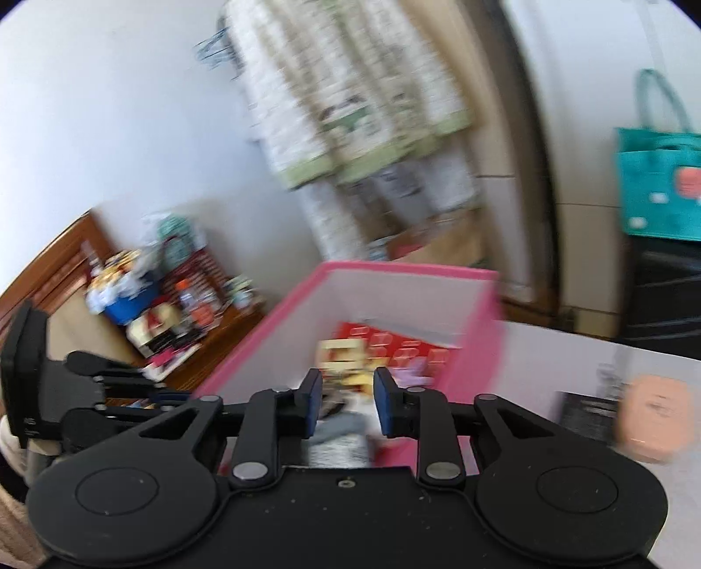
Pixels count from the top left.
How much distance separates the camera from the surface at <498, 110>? The depth is 30.9 in.
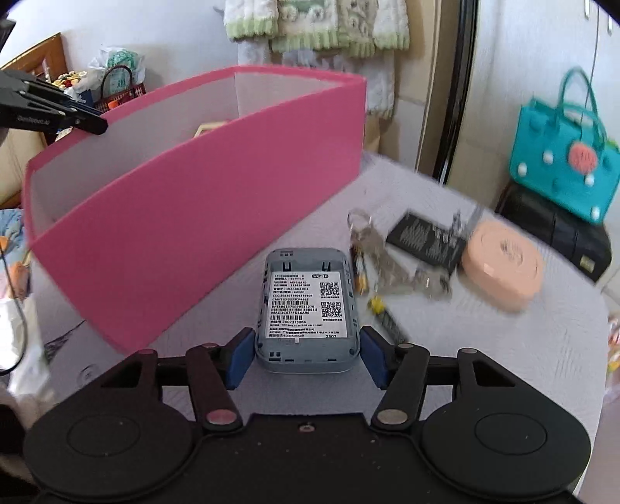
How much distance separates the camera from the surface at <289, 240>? The depth is 9.4 in.
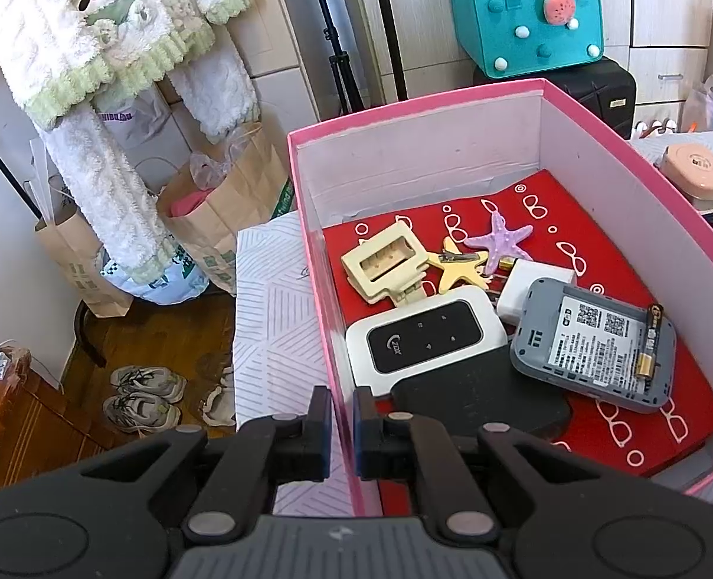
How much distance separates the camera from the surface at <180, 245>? The depth is 36.7 in.
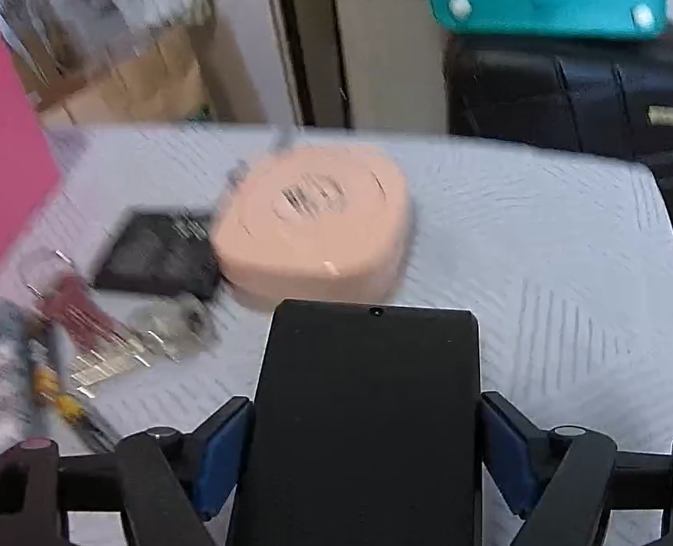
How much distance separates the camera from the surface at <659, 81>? The depth is 23.2 in.
